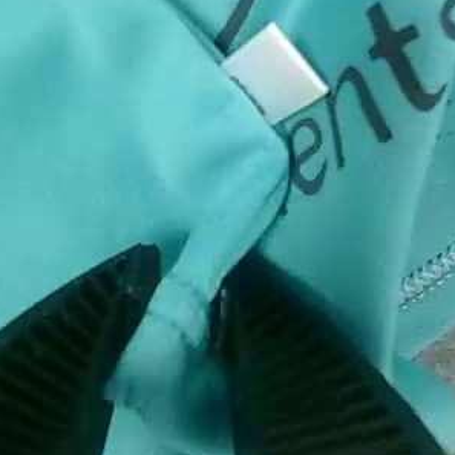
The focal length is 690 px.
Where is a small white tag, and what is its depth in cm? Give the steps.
Location: (274, 69)
Opposite edges: (247, 43), (301, 108)
Span in the image = √((301 − 247)² + (108 − 43)²) = 85 px
Real span ≈ 1.5 cm
Depth = focal length × real span / span in the image = 690 × 1.5 / 85 = 12.2 cm
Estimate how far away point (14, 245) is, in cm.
13.1
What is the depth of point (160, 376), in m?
0.111
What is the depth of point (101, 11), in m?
0.118
